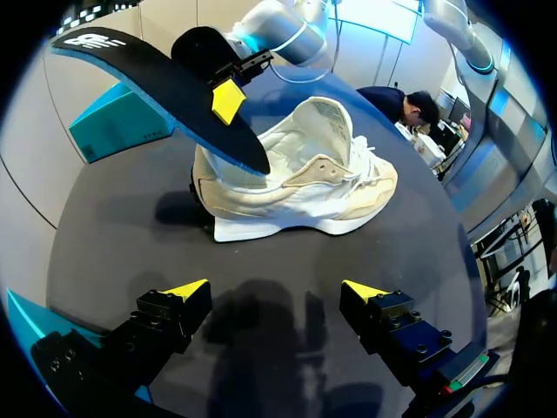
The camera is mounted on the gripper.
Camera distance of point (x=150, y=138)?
Close to 32.8 centimetres.
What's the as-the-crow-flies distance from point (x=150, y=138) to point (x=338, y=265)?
Around 45.5 centimetres, point to point.
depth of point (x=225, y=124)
It's 13.3 centimetres away.
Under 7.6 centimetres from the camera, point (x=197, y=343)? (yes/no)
no
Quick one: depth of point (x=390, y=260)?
It's roughly 22.2 centimetres from the lens.
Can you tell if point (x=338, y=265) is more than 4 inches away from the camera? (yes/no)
yes
